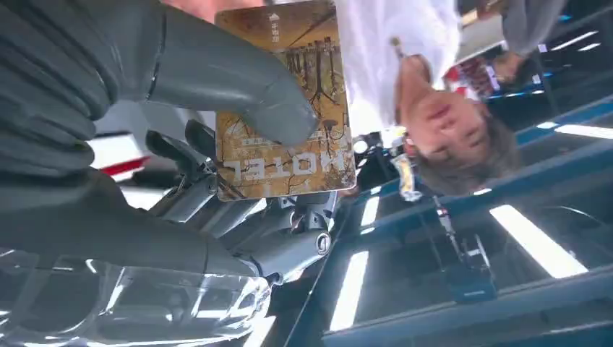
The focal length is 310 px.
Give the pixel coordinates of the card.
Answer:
(329, 90)

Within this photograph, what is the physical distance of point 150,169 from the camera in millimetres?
1323

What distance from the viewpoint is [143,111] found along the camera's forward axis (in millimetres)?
1376
